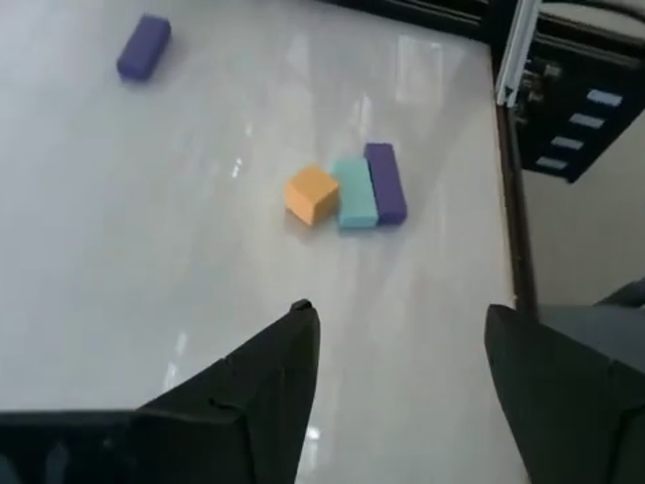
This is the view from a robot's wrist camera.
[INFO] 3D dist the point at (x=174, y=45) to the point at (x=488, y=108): 323 mm
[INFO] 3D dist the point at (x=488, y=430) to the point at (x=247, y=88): 352 mm
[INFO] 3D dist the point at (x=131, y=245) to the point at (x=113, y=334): 65 mm
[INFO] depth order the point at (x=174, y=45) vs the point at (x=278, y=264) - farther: The point at (x=174, y=45)
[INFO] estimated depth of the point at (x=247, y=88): 415 mm
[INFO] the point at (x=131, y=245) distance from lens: 319 mm
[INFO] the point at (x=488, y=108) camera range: 452 mm
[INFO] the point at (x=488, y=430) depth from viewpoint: 280 mm
